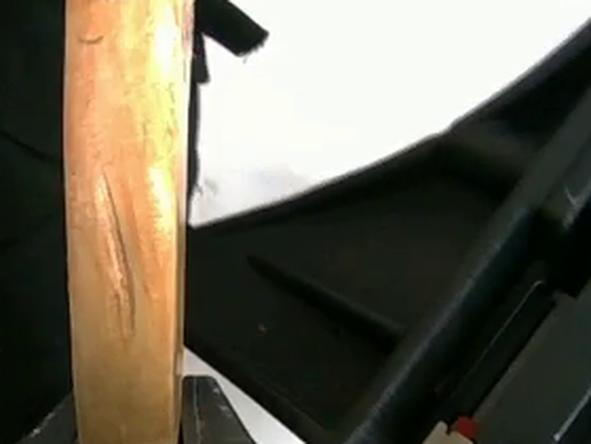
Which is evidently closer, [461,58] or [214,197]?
[214,197]

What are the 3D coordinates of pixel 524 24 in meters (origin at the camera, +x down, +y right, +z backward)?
(-0.080, 0.093, -0.362)

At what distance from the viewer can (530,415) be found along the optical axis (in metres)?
0.131

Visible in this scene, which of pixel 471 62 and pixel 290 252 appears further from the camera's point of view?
pixel 471 62

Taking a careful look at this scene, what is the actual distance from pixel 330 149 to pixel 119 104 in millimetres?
193

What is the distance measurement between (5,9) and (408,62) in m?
0.165

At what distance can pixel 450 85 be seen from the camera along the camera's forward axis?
325mm

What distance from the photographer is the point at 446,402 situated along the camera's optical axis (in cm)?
14.7

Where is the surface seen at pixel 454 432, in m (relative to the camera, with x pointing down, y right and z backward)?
(0.034, 0.025, -0.134)

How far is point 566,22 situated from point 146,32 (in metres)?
0.328

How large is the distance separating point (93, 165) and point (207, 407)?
1.80 inches

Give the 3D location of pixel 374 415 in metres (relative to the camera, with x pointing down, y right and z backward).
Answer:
(0.031, 0.013, -0.134)

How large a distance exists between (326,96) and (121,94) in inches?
7.77

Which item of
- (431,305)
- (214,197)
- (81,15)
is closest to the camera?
(81,15)

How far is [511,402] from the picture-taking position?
5.22 inches

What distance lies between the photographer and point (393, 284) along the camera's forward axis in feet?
0.515

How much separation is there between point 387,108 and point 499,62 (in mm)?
70

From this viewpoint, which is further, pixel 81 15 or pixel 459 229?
pixel 459 229

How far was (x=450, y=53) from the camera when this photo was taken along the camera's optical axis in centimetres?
32.9

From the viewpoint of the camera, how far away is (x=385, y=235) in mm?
163

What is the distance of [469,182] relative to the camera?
0.161m

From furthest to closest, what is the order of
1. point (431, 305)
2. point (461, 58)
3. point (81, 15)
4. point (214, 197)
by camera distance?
point (461, 58), point (214, 197), point (431, 305), point (81, 15)

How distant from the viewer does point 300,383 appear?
154 millimetres
